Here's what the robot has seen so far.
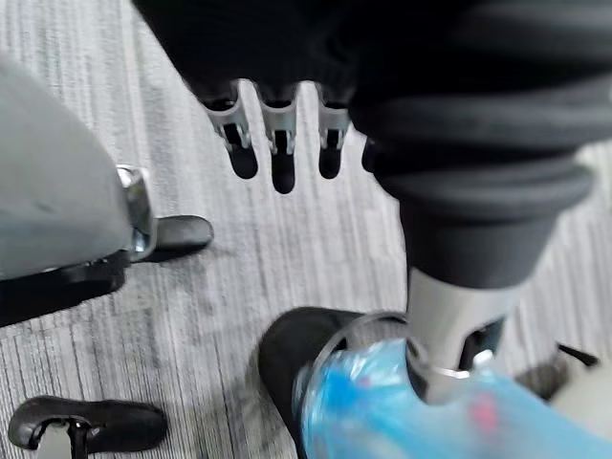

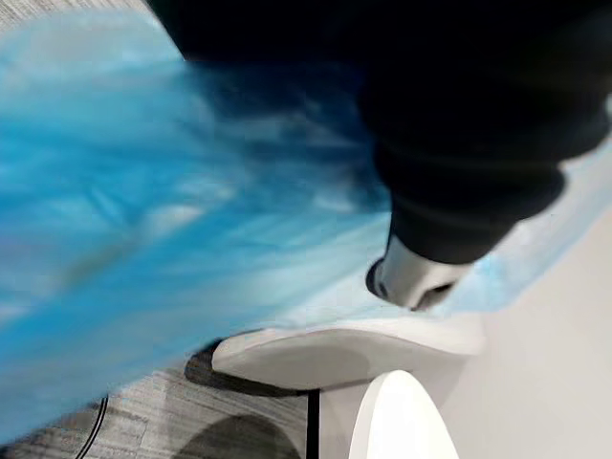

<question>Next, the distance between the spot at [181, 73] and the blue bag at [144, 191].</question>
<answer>About 4.3 cm.</answer>
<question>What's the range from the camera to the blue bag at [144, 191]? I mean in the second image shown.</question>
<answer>About 10.7 cm.</answer>
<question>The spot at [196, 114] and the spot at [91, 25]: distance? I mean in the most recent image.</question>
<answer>About 9.0 cm.</answer>
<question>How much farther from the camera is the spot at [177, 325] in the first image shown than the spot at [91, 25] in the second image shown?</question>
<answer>35.1 cm.</answer>
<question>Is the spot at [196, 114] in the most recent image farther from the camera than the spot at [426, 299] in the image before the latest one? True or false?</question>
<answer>True.</answer>
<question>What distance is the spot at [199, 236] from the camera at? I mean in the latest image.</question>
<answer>About 10.7 cm.</answer>
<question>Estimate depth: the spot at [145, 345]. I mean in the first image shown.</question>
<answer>About 46.0 cm.</answer>
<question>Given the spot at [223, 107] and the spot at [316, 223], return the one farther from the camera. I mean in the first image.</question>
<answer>The spot at [316, 223].</answer>
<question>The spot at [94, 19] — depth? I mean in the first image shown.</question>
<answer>About 46.5 cm.</answer>
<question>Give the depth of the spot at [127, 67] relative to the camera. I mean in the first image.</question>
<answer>About 47.6 cm.</answer>
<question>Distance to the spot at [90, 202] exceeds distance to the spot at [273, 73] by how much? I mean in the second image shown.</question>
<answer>About 3.6 cm.</answer>
